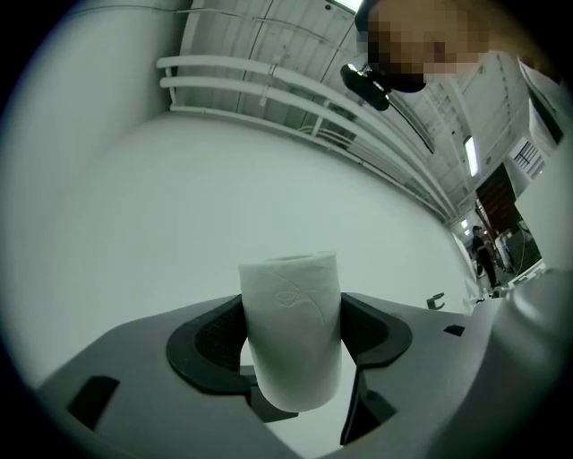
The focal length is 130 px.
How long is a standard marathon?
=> About 42.2 kilometres.
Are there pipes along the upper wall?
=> Yes, white pipes.
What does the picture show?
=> A gripper with black fingertips holds a white roll-like object in front of a plain pale wall.
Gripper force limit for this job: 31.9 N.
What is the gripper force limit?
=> The gripper force limit is 31.9 N.
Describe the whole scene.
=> A wide-angle camera looks out over a gripper holding a white cylindrical object in a large indoor space. Behind it are a pale wall, pipes and a high ceiling with bright lights. Part of a person with a blurred face is at the top, and another person stands far off on the right.
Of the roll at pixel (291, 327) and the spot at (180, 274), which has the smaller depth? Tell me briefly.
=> The roll at pixel (291, 327) is nearer the lens.
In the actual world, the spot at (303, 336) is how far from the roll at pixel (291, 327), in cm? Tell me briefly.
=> They're about 1.3 centimeters apart.
